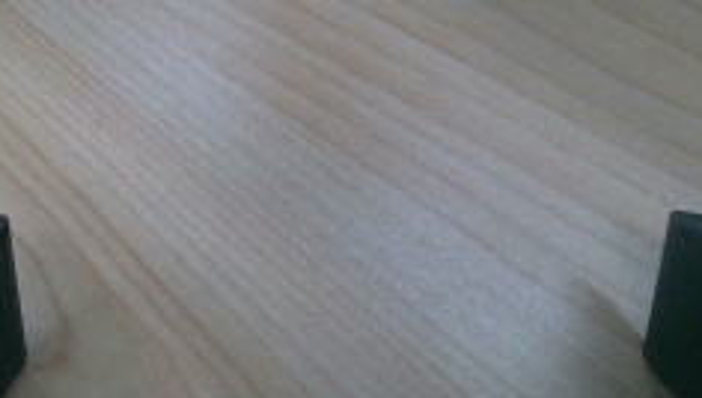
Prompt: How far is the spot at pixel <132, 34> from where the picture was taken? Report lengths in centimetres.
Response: 11.4

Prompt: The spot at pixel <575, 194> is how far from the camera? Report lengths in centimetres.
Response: 11.2

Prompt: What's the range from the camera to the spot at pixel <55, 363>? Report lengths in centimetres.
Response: 8.5

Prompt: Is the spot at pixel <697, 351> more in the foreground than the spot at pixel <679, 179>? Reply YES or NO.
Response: YES

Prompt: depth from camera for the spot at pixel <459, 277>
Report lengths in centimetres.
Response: 10.1

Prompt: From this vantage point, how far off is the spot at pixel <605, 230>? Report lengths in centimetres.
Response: 11.0

